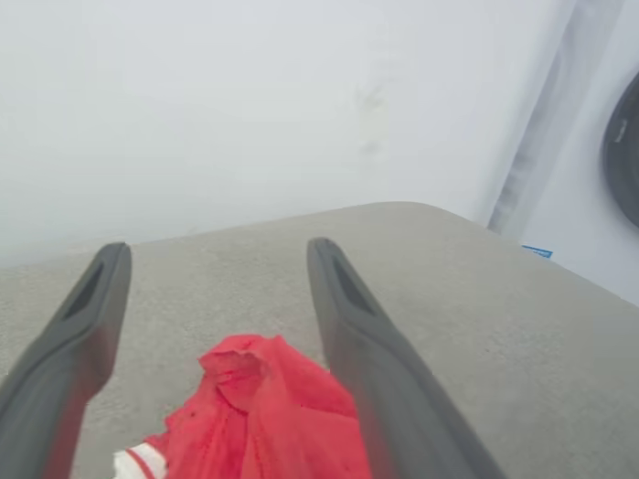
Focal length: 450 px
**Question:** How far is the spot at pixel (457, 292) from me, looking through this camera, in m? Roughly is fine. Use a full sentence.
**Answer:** In camera coordinates, the spot at pixel (457, 292) has a depth of 0.45 m.

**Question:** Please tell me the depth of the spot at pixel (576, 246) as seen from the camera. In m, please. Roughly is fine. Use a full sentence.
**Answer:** The camera is separated from the spot at pixel (576, 246) by 1.20 m.

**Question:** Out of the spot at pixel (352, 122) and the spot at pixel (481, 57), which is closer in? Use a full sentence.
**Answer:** Checking the spot at pixel (352, 122) against the spot at pixel (481, 57), the one with less depth is the spot at pixel (352, 122).

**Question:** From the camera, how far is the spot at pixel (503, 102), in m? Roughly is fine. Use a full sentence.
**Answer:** From the viewpoint of this photo, the spot at pixel (503, 102) is 1.05 m away.

